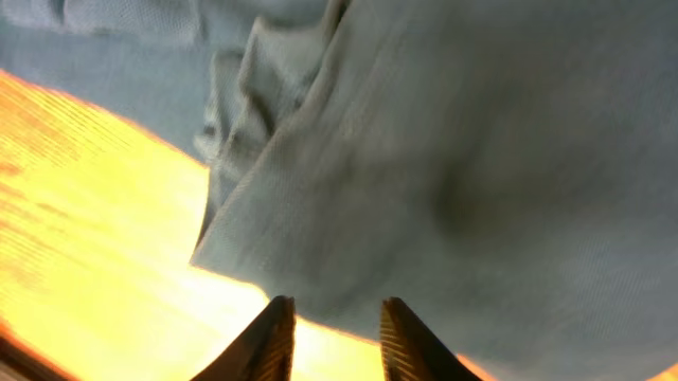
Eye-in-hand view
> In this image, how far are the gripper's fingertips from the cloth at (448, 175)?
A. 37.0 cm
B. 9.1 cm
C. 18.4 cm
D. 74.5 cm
B
